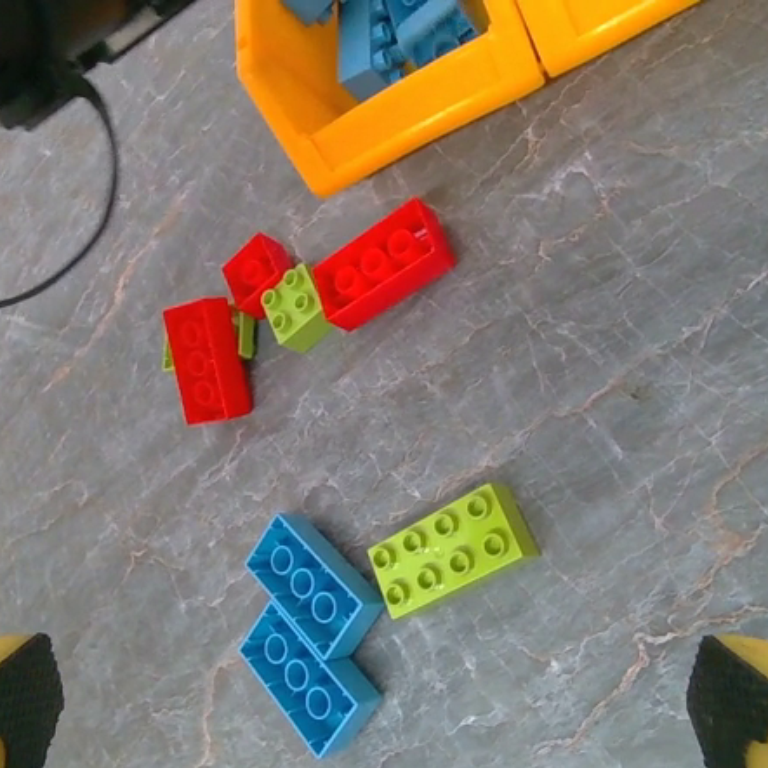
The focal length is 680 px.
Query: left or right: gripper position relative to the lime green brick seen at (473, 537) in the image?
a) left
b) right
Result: a) left
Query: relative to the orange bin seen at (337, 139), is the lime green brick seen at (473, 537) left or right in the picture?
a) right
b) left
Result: a) right
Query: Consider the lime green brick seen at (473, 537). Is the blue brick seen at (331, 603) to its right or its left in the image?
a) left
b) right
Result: a) left
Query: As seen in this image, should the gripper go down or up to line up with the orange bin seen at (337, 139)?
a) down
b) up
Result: b) up
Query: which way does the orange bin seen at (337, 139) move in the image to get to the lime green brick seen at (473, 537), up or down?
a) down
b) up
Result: a) down
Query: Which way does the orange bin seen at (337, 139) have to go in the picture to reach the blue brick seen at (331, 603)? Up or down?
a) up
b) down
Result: b) down
